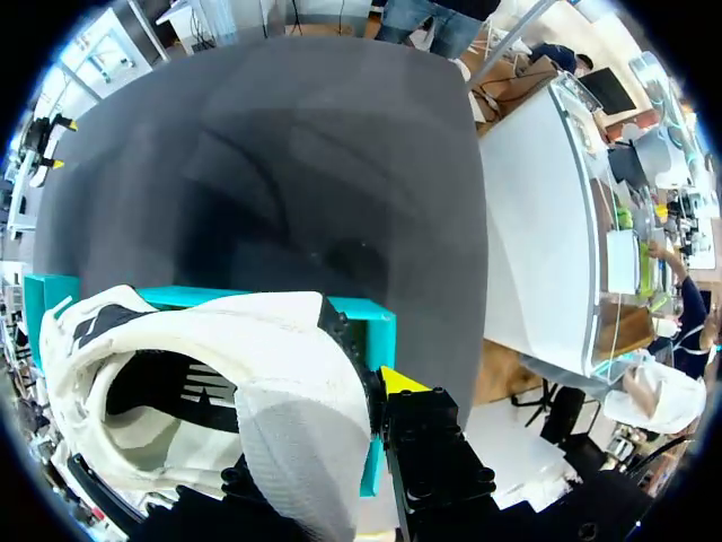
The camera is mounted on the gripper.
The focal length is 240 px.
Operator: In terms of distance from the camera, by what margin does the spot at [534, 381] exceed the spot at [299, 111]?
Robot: The spot at [534, 381] is more remote from the camera than the spot at [299, 111] by 96 cm.
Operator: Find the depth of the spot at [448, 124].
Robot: The distance from the camera to the spot at [448, 124] is 41 cm.
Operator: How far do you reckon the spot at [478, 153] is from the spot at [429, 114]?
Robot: Measured in 3D, the distance from the spot at [478, 153] to the spot at [429, 114] is 14 cm.
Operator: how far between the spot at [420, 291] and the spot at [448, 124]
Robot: Straight-line distance, the spot at [420, 291] to the spot at [448, 124]: 36 cm.
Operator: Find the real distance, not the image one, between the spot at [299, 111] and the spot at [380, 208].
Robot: The distance from the spot at [299, 111] to the spot at [380, 208] is 25 cm.
